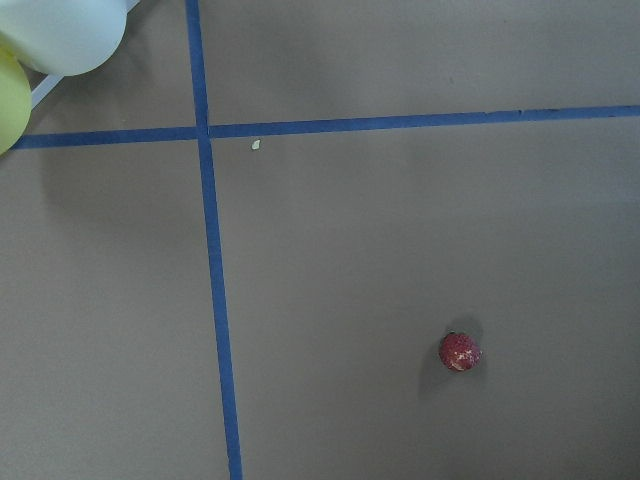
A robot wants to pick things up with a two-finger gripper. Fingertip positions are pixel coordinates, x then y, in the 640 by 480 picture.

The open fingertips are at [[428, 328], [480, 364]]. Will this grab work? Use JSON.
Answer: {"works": true}

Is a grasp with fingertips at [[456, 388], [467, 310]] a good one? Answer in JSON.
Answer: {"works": true}

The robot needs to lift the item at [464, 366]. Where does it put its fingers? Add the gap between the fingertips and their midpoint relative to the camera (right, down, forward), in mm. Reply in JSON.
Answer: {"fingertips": [[440, 377], [467, 321]], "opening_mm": 51, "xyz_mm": [110, 87, 382]}

